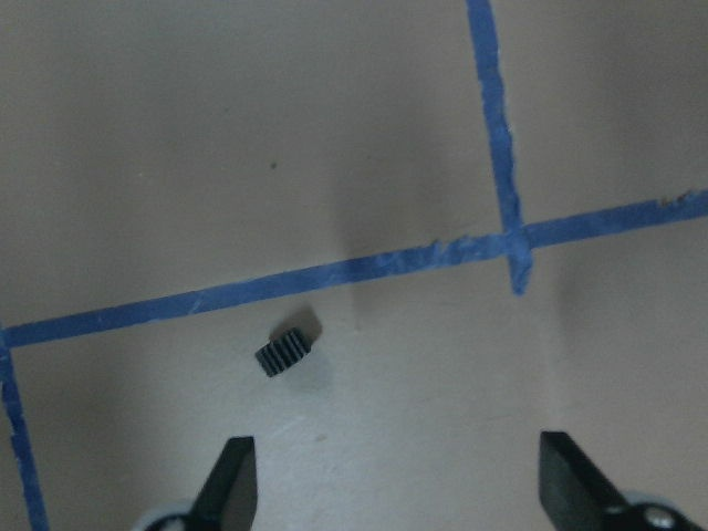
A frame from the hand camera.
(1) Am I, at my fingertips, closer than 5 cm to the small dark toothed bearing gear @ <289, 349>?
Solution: No.
